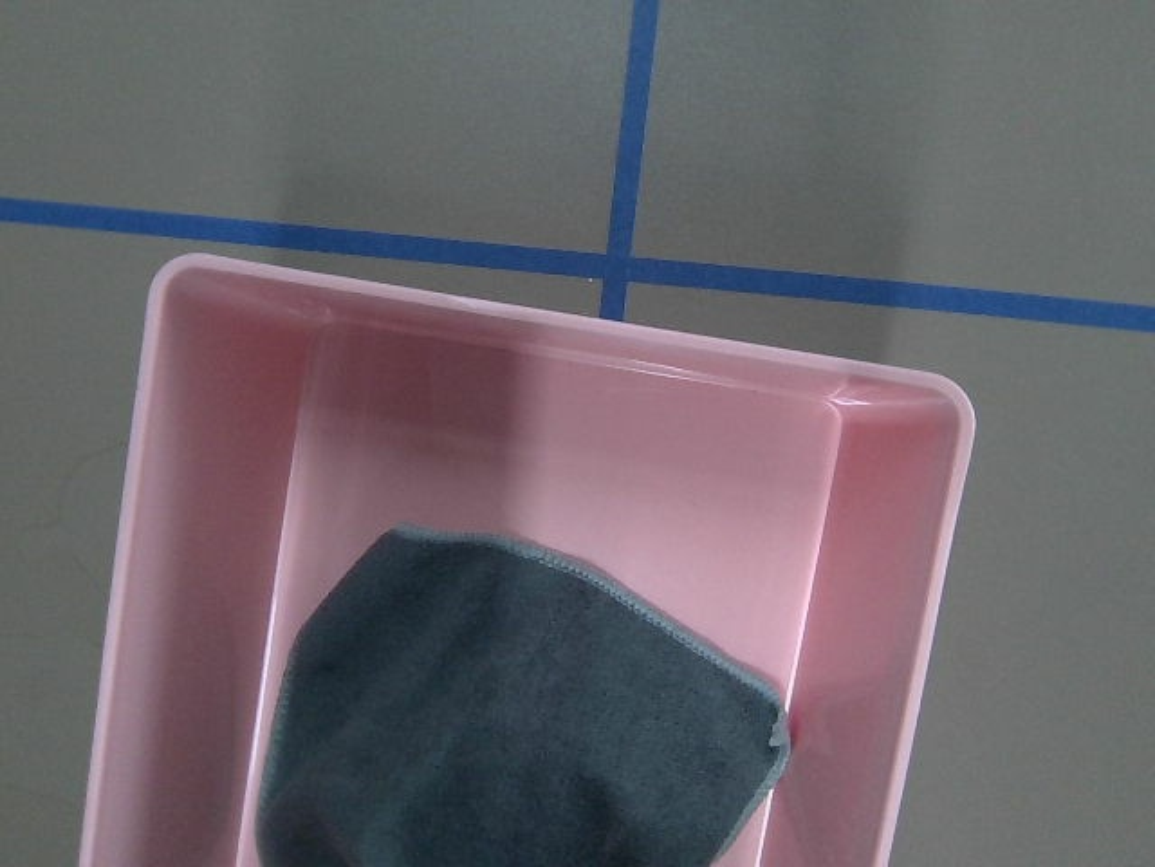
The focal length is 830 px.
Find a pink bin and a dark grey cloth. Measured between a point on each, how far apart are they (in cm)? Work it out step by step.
Pink bin: pixel (771, 492), depth ≈ 33.6 cm
Dark grey cloth: pixel (491, 708), depth ≈ 33.5 cm
Offset across the image ≈ 14.2 cm
Depth offset = 33.6 - 33.5 = 0.1 cm
Distance = √(offset across the image² + depth offset²) = √(14.2² + 0.1²) = 14.2 cm
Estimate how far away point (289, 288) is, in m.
0.26
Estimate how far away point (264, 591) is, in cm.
35.0
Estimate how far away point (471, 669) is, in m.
0.34
